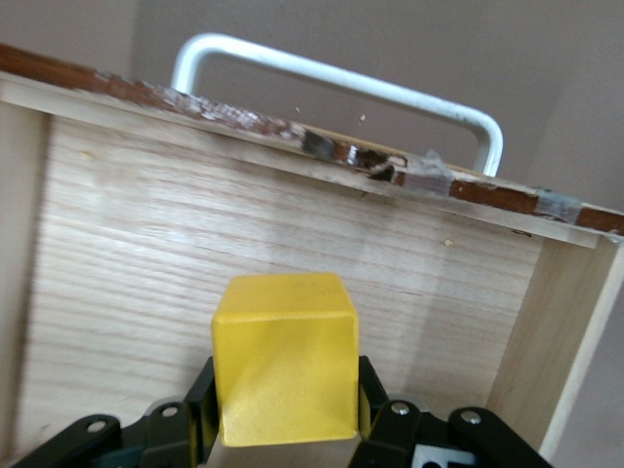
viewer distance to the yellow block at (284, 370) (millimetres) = 123
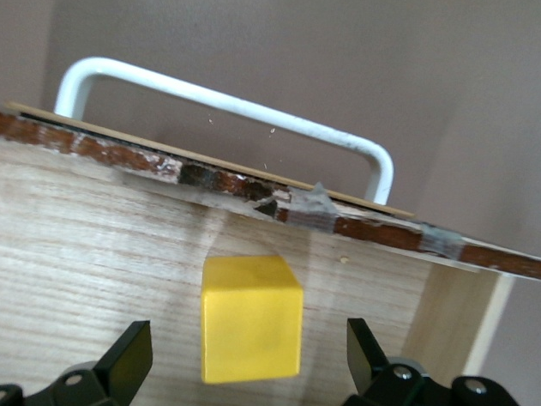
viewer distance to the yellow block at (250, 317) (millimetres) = 148
